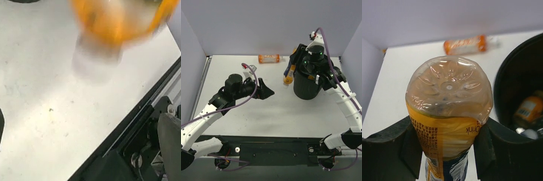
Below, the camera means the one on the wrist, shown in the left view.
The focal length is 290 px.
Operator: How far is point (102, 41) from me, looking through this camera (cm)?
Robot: about 16.5 cm
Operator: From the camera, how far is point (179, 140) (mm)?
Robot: about 116 mm
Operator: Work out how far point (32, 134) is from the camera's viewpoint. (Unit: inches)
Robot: about 17.2 in
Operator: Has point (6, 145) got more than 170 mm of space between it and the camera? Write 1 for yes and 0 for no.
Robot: 1
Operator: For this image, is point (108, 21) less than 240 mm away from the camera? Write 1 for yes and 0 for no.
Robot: 1
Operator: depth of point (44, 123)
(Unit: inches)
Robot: about 17.8 in
